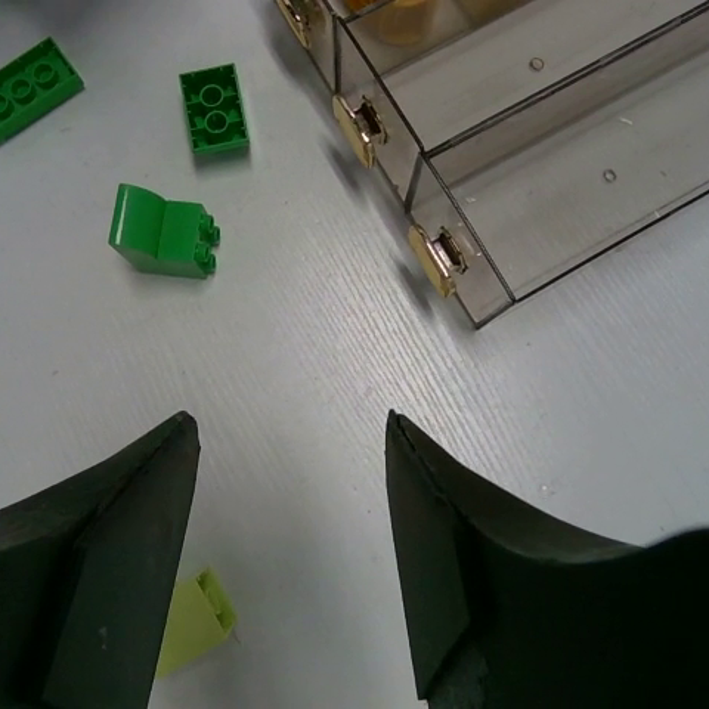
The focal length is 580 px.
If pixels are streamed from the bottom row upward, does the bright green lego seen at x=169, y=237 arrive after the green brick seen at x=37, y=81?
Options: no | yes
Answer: no
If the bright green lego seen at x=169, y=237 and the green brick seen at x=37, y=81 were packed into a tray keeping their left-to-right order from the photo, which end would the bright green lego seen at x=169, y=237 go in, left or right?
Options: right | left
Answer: right
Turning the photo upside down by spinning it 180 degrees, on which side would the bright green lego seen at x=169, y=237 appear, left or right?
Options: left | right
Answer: right
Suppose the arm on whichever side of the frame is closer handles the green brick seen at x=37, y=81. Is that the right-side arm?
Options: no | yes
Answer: no
